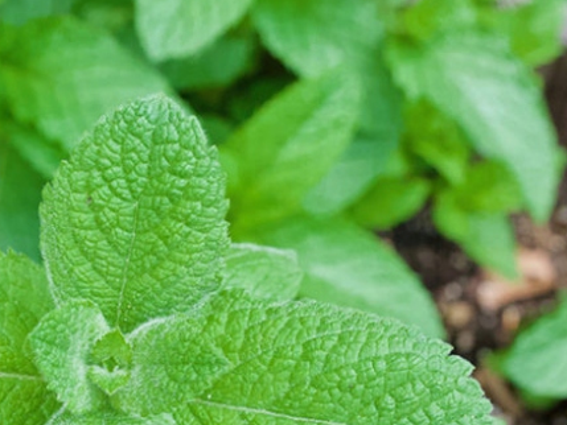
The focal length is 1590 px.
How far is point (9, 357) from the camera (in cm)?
20.1
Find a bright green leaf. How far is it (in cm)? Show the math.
Position in the image: (136, 215)
Edge pixels: (113, 324), (163, 99)
Size in pixels = √((163 − 113)² + (324 − 99)²) = 230 px
True size ≈ 2.7 cm
Distance from the camera = focal length × true size / size in pixels = 1590 × 2.7 / 230 = 18.7 cm
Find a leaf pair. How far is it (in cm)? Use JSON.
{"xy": [118, 375], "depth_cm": 19.6}
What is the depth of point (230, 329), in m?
0.194
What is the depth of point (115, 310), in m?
0.201
